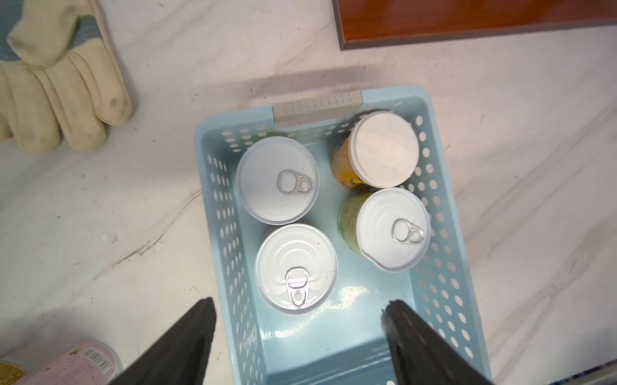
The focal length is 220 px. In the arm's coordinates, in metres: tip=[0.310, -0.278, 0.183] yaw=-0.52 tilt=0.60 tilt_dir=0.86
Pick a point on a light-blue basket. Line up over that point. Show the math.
Light-blue basket: at (227, 229)
Where the gripper would land: (288, 263)
Gap right in the image ≈ -0.056 m
Gap up in the image ≈ 0.028 m
Image right, in the arm's axes = (cos(yaw), sin(yaw)) = (cos(-0.52), sin(-0.52)) = (0.868, -0.497)
Image up, in the arm's axes = (-sin(yaw), cos(yaw)) = (0.497, 0.868)
Move = gap right * image right + gap up * image up = -0.056 * (0.868, -0.497) + 0.028 * (0.497, 0.868) = (-0.035, 0.052) m
Target = tip + move = (0.310, -0.278) + (-0.035, 0.052) = (0.275, -0.226) m
Length of the move = sqrt((-0.035)^2 + 0.052^2) = 0.063 m
Already lined up (within 0.02 m)? 0.063 >= 0.02, so no
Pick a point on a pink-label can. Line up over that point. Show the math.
Pink-label can: at (296, 266)
Where the gripper would land: (288, 263)
Gap right in the image ≈ 0.006 m
Gap up in the image ≈ -0.003 m
Image right, in the arm's axes = (cos(yaw), sin(yaw)) = (cos(-0.52), sin(-0.52)) = (0.868, -0.497)
Image up, in the arm's axes = (-sin(yaw), cos(yaw)) = (0.497, 0.868)
Move = gap right * image right + gap up * image up = 0.006 * (0.868, -0.497) + (-0.003) * (0.497, 0.868) = (0.004, -0.006) m
Target = tip + move = (0.310, -0.278) + (0.004, -0.006) = (0.314, -0.284) m
Length of the move = sqrt(0.004^2 + (-0.006)^2) = 0.007 m
Already lined up (within 0.02 m)? 0.007 < 0.02, so yes
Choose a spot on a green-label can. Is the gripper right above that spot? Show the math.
Green-label can: at (394, 228)
Where the gripper would land: (288, 263)
Gap right in the image ≈ 0.101 m
Gap up in the image ≈ 0.029 m
Image right, in the arm's axes = (cos(yaw), sin(yaw)) = (cos(-0.52), sin(-0.52)) = (0.868, -0.497)
Image up, in the arm's axes = (-sin(yaw), cos(yaw)) = (0.497, 0.868)
Move = gap right * image right + gap up * image up = 0.101 * (0.868, -0.497) + 0.029 * (0.497, 0.868) = (0.102, -0.025) m
Target = tip + move = (0.310, -0.278) + (0.102, -0.025) = (0.412, -0.303) m
Length of the move = sqrt(0.102^2 + (-0.025)^2) = 0.105 m
Lined up (within 0.02 m)? 0.105 >= 0.02, so no
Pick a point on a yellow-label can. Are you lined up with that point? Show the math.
Yellow-label can: at (277, 180)
Where the gripper would land: (288, 263)
Gap right in the image ≈ -0.011 m
Gap up in the image ≈ 0.070 m
Image right, in the arm's axes = (cos(yaw), sin(yaw)) = (cos(-0.52), sin(-0.52)) = (0.868, -0.497)
Image up, in the arm's axes = (-sin(yaw), cos(yaw)) = (0.497, 0.868)
Move = gap right * image right + gap up * image up = -0.011 * (0.868, -0.497) + 0.070 * (0.497, 0.868) = (0.025, 0.066) m
Target = tip + move = (0.310, -0.278) + (0.025, 0.066) = (0.335, -0.212) m
Length of the move = sqrt(0.025^2 + 0.066^2) = 0.071 m
Lined up (within 0.02 m)? 0.071 >= 0.02, so no
